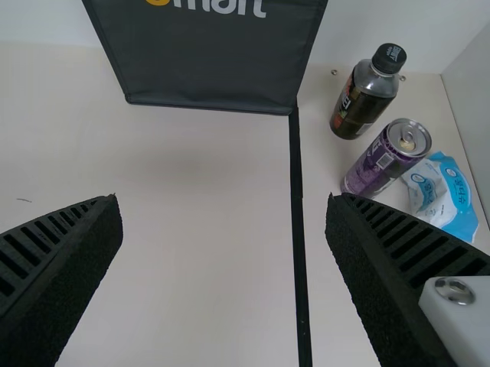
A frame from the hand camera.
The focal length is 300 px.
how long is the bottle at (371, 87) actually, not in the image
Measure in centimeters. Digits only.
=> 16.2
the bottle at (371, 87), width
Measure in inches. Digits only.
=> 2.8
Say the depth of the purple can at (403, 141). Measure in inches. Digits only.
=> 13.9
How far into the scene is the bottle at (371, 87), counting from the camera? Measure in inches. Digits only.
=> 16.6
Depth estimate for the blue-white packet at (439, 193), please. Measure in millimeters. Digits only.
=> 429
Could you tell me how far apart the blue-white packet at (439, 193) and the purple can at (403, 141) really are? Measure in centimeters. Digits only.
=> 13.4
